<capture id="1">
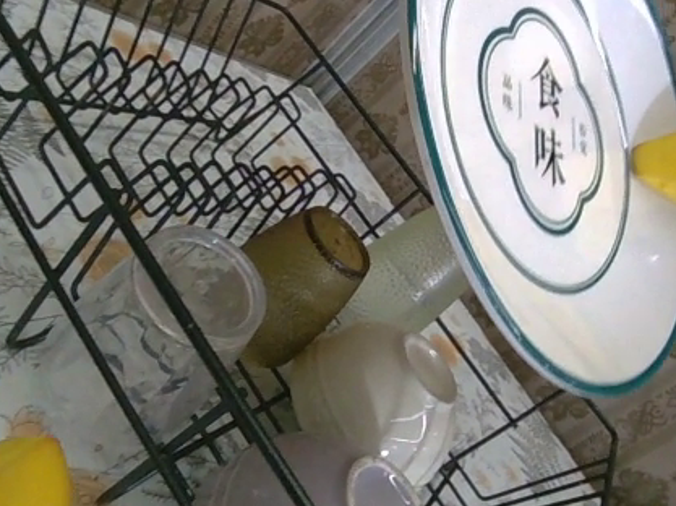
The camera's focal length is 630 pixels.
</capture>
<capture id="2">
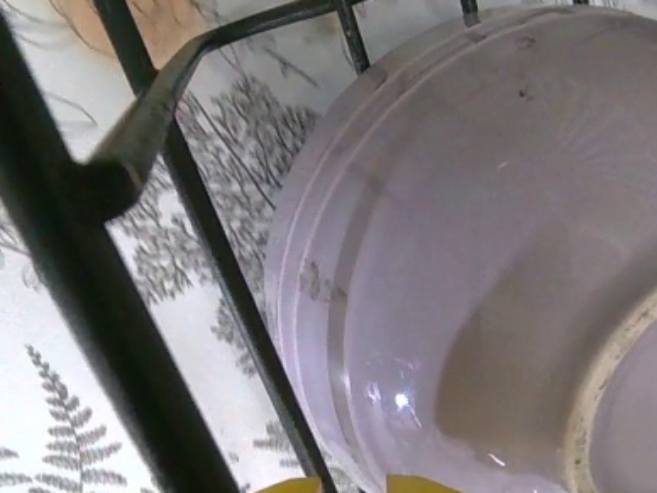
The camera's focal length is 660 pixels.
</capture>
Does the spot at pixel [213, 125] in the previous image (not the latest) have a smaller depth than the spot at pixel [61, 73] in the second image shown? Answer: No
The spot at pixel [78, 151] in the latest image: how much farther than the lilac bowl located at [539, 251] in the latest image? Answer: About 5.7 cm
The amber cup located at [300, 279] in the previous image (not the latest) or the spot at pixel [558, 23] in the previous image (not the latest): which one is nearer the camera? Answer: The spot at pixel [558, 23] in the previous image (not the latest)
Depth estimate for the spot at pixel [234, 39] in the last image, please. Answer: About 14.9 cm
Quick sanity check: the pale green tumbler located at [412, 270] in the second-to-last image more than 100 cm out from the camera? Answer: No
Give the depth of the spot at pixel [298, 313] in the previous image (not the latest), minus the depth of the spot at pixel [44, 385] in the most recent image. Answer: 18.9 cm
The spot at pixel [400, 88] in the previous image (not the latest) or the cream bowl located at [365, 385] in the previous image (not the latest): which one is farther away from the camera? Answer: The spot at pixel [400, 88] in the previous image (not the latest)
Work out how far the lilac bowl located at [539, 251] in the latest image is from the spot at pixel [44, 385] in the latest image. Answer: About 12.5 cm
